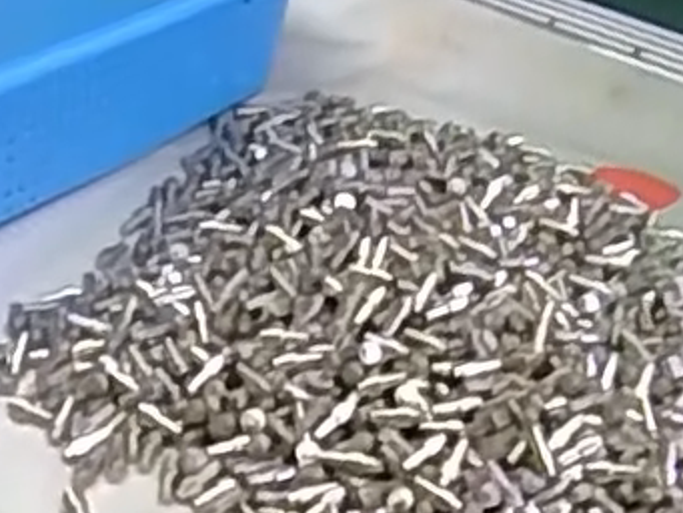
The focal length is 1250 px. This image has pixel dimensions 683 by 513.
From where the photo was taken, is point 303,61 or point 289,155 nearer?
point 289,155

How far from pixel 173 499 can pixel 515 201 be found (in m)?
0.15

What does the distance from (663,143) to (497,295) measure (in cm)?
14.7

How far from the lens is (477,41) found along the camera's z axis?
494mm

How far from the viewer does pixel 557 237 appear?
0.39m

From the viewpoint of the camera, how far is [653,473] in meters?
0.31

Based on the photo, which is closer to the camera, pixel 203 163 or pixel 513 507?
pixel 513 507

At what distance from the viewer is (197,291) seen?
0.36m

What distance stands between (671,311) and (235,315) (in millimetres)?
127

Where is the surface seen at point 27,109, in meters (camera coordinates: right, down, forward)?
(-0.107, -0.050, 0.422)

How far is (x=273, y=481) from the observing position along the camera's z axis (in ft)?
1.03

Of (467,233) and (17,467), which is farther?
(467,233)

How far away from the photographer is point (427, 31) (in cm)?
49.9

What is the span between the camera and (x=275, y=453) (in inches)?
12.60

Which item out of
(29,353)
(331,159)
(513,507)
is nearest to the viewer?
(513,507)

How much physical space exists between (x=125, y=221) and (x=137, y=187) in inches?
0.80

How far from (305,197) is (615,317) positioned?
0.10 metres

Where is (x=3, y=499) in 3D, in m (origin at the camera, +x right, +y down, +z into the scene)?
(-0.083, 0.060, 0.311)

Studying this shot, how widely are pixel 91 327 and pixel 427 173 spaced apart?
11.8cm

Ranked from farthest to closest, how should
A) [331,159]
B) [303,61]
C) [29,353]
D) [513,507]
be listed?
[303,61] → [331,159] → [29,353] → [513,507]

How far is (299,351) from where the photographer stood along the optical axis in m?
0.34

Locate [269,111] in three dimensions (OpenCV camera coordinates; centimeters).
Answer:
(-2.6, -5.3, 45.3)

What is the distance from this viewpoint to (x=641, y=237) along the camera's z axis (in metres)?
0.40
